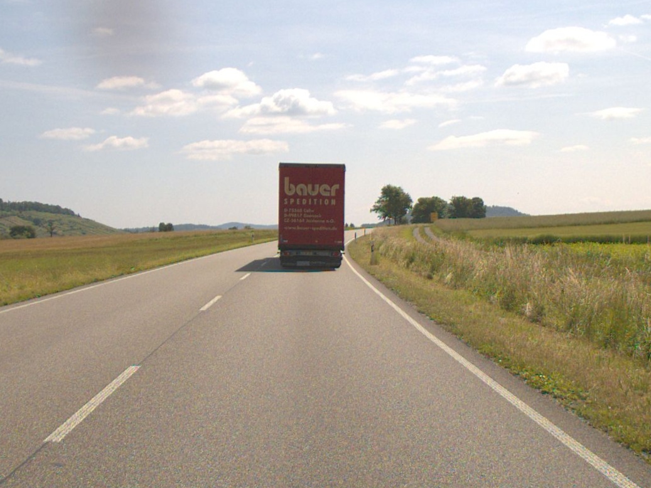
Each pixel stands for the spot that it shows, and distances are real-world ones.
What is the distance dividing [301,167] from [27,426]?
101 feet

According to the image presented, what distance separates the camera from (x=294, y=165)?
38.3 m

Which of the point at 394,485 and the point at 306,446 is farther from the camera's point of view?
the point at 306,446

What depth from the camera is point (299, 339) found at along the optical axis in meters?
14.2

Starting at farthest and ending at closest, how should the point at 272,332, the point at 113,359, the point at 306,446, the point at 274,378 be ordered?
the point at 272,332 → the point at 113,359 → the point at 274,378 → the point at 306,446

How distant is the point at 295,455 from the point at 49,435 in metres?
1.93

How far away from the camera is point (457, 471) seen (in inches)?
259

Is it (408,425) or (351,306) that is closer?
(408,425)

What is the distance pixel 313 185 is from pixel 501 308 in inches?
749

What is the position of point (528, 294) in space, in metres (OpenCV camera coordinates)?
(4.00, 0.95, 20.06)

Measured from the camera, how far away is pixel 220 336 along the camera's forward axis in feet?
47.5

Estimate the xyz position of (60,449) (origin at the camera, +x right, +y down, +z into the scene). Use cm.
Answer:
(-182, 135, 696)

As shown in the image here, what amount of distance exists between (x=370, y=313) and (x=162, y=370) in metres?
8.34

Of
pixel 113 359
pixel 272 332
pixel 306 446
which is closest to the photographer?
pixel 306 446

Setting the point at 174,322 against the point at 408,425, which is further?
the point at 174,322

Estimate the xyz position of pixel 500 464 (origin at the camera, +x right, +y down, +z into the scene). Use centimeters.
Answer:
(115, 139, 672)

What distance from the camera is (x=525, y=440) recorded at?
7.50 metres

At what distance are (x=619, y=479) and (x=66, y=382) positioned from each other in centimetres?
574

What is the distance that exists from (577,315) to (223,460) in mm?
10468

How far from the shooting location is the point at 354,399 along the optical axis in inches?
370

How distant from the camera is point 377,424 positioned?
320 inches

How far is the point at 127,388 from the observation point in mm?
9703

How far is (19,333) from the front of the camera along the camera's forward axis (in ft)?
49.3
